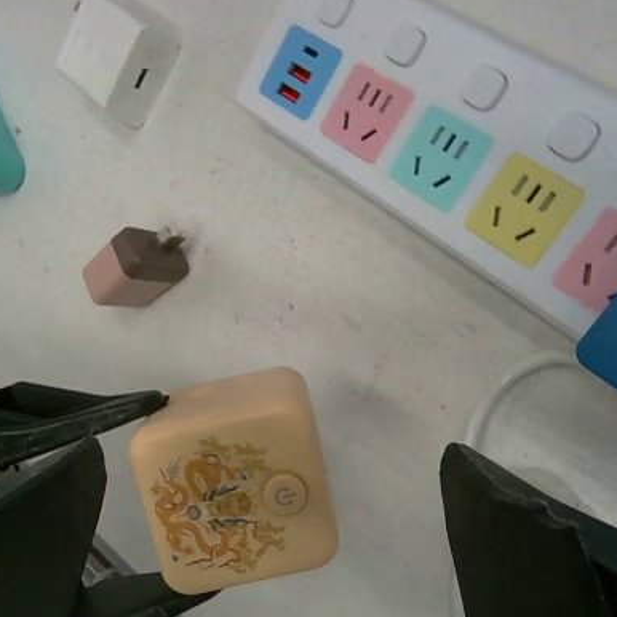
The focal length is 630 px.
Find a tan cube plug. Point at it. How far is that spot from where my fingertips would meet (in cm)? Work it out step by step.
Where the fingertips would meet: pixel (271, 454), depth ≈ 14.9 cm
Tan cube plug: pixel (227, 462), depth ≈ 18.5 cm
Forward = object depth − fingertip depth = 18.5 − 14.9 = 3.6 cm
Right of the fingertips ≈ -1.4 cm
Down from the fingertips ≈ 0.6 cm
Total distance = √(forward² + right² + down²) = √(3.6² + (-1.4)² + 0.6²) = 3.9 cm
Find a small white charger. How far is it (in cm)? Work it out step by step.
Position in the image: (122, 48)
Opposite edges: (69, 31), (164, 79)
Size in the image = √((164 − 69)² + (79 − 31)²) = 106 px
Actual size ≈ 6.3 cm
Depth = focal length × actual size / size in the image = 630 × 6.3 / 106 = 37.4 cm
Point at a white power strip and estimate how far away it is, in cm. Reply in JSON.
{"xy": [544, 179], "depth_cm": 23.8}
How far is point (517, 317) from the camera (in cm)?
27.5
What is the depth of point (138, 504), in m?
0.40
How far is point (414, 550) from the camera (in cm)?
30.5
